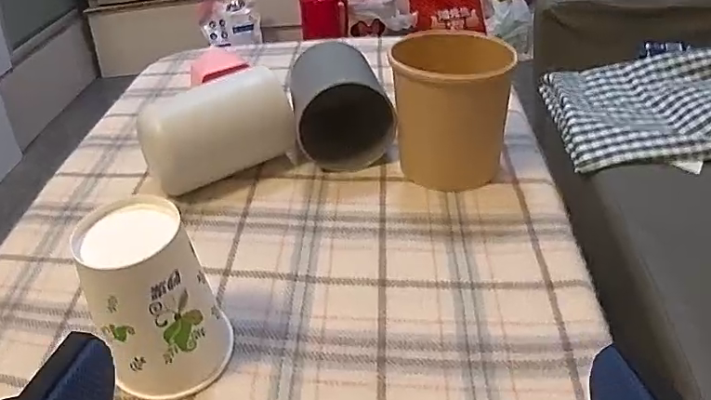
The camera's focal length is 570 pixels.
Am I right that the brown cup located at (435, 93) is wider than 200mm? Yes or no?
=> No.
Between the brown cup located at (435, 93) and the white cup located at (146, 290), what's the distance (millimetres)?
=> 208mm.
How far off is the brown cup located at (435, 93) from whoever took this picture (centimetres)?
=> 34.8cm.
